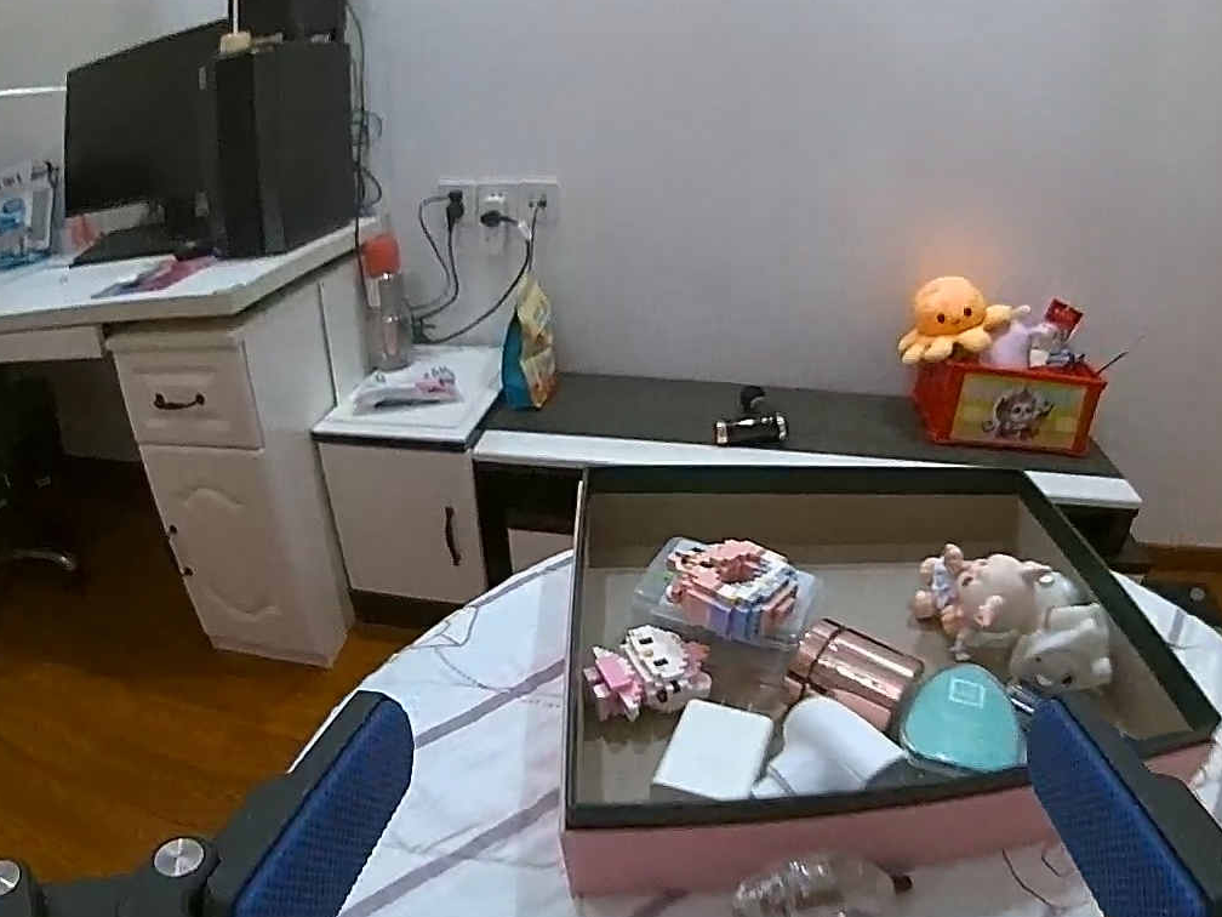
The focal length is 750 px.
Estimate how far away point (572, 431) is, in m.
1.265
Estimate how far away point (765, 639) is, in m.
0.335
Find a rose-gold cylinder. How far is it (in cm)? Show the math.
Position in the image: (835, 660)
Edges: (793, 655), (903, 701)
Span in the image = √((903 − 793)² + (701 − 655)²) = 119 px
True span ≈ 5.1 cm
Depth = focal length × true span ÷ span in the image = 750 × 5.1 ÷ 119 = 32.1 cm
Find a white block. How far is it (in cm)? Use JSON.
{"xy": [714, 758], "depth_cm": 28.5}
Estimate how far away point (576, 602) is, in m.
0.332
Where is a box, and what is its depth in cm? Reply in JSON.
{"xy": [970, 403], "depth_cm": 127.5}
